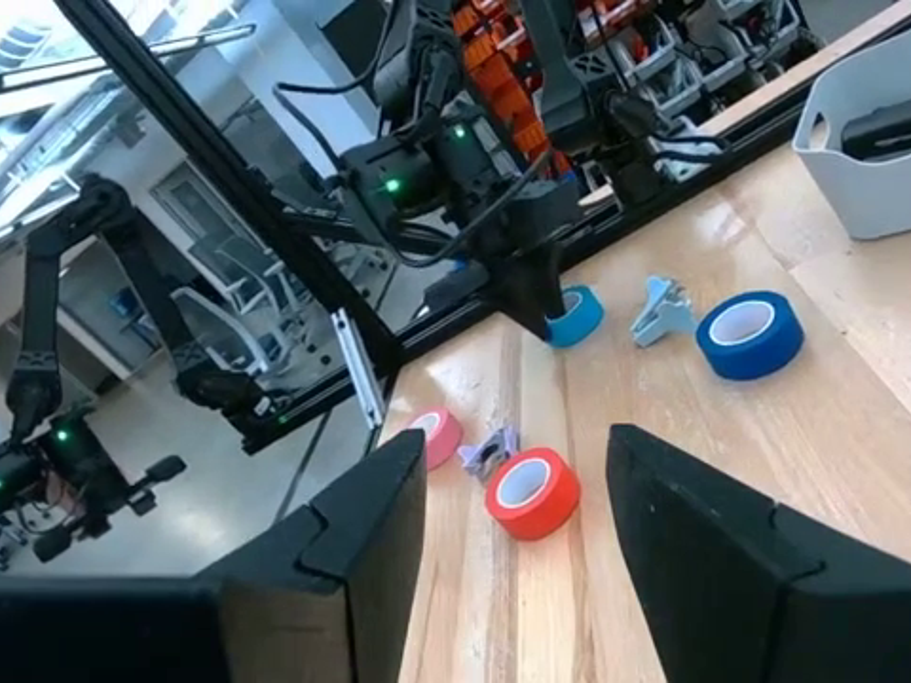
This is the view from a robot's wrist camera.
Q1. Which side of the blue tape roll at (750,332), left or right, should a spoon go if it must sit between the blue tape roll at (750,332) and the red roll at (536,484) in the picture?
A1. Left

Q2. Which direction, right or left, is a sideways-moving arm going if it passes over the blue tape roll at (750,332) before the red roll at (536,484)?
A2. Left

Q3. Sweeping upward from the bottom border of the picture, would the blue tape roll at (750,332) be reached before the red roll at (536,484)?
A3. No

